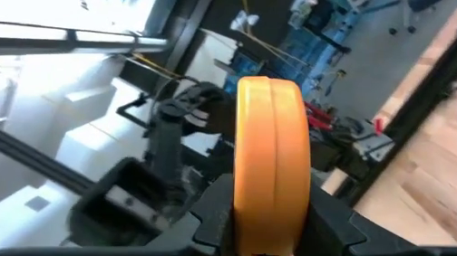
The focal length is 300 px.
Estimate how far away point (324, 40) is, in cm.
394.5
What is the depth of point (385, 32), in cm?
324.0
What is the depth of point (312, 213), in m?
0.079
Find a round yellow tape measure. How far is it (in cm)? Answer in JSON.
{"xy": [273, 151], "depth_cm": 8.1}
